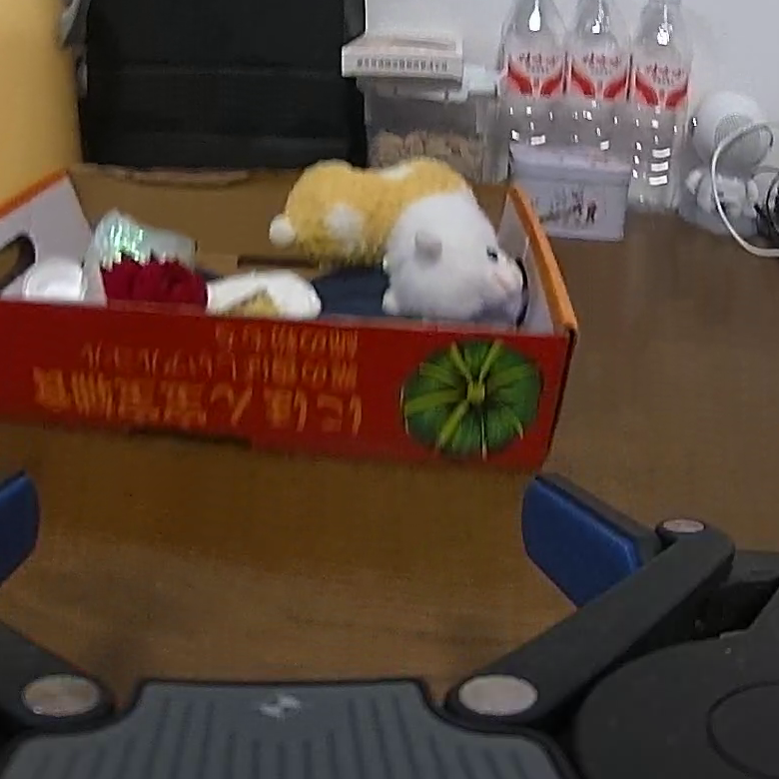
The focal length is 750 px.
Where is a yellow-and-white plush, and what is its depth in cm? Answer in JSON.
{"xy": [340, 215], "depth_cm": 38.4}
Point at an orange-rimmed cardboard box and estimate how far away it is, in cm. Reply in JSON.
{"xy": [389, 390], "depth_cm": 30.2}
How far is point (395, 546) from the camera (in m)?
0.272
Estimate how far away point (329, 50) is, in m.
0.604
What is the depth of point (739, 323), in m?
0.441
